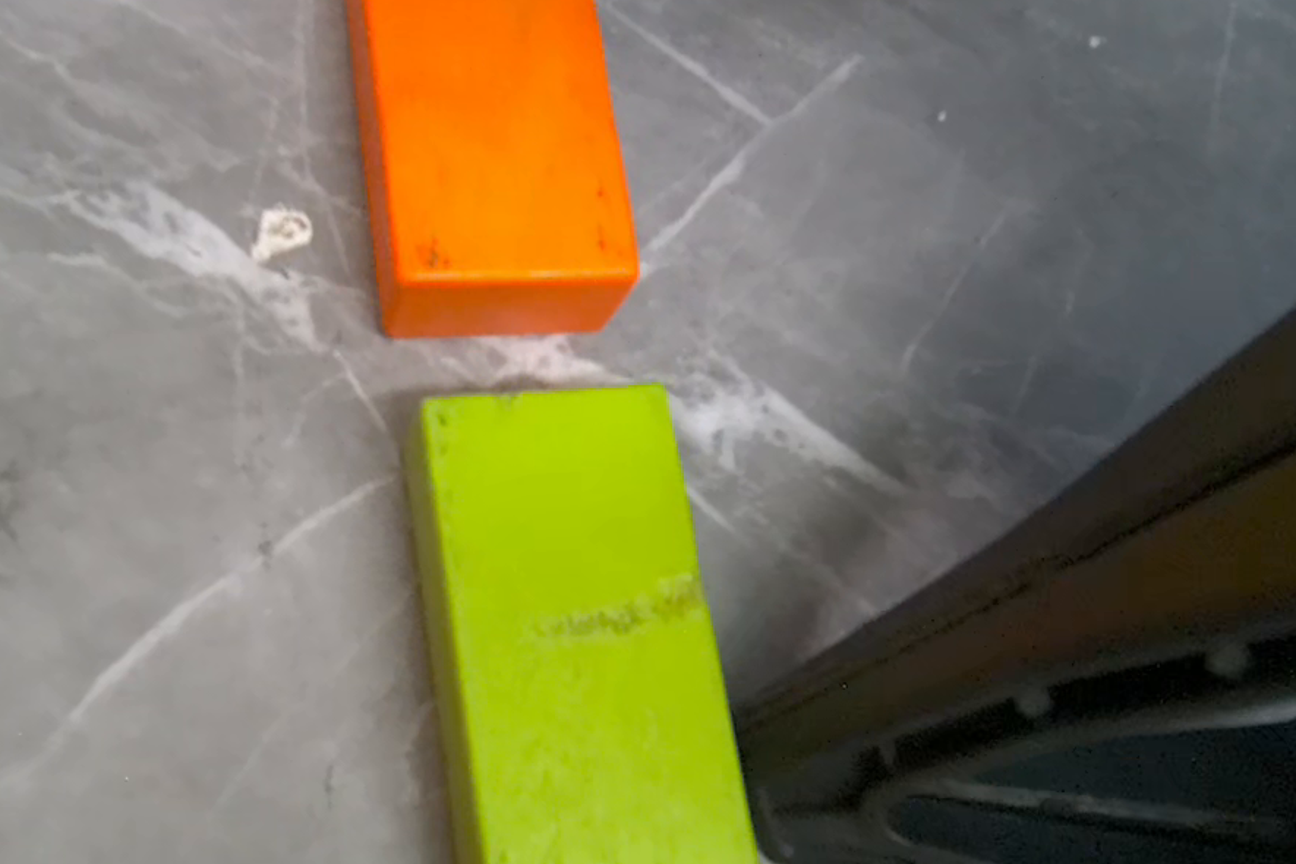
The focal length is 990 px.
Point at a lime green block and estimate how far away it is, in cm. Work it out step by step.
Position in the image: (606, 860)
Endpoints: (439, 711), (718, 664)
Span in pixels = sqrt((718 - 439)^2 + (711 - 664)^2) = 283 px
Real span ≈ 3.0 cm
Distance = focal length * real span / span in pixels = 990 * 3.0 / 283 = 10.5 cm
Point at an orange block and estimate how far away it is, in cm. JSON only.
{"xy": [500, 207], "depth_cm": 11.1}
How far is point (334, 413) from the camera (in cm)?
11.5
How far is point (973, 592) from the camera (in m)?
0.10
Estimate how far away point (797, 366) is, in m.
0.13
